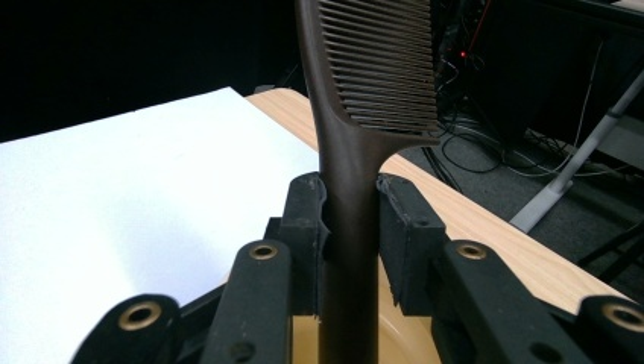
Which sits in front relative to the camera, the surface at (x=134, y=90) or the surface at (x=600, y=21)?
surface at (x=600, y=21)
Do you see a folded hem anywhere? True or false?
false
Work out how far the surface at (x=524, y=226) is from the comb seen at (x=357, y=114). Give it in cm. Just the number.
133.2
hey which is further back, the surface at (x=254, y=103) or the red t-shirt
no red t-shirt in this image
